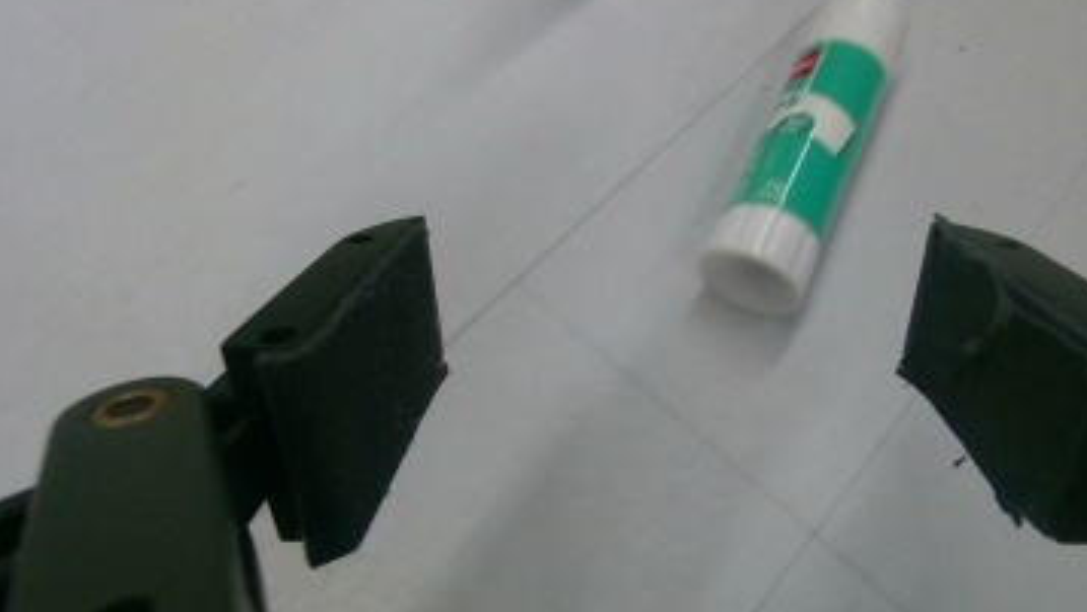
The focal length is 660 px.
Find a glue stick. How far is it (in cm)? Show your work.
Position in the image: (805, 147)
Edges: (766, 128), (857, 164)
Span in pixels = sqrt((857 - 766)^2 + (164 - 128)^2) = 98 px
Physical span: about 2.4 cm
Depth = focal length * physical span / span in pixels = 660 * 2.4 / 98 = 16.2 cm
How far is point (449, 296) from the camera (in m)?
0.168
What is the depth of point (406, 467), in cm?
14.9
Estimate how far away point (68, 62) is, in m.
0.201
